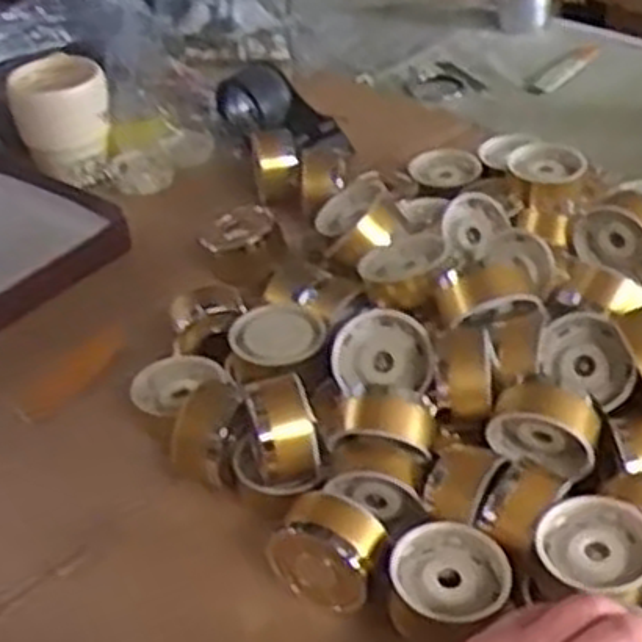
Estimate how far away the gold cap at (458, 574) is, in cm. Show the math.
Edges: (389, 581), (512, 581)
Actual size ≈ 7.1 cm
Size in pixels = 512 - 389 = 123 px
Focal length ≈ 1090 px
Depth = focal length * actual size / size in pixels = 1090 * 7.1 / 123 = 62.9 cm
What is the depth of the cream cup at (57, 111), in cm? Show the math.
Edges: (63, 52), (63, 182)
Actual size ≈ 13.1 cm
Size in pixels = 182 - 52 = 130 px
Depth = focal length * actual size / size in pixels = 1090 * 13.1 / 130 = 109.8 cm
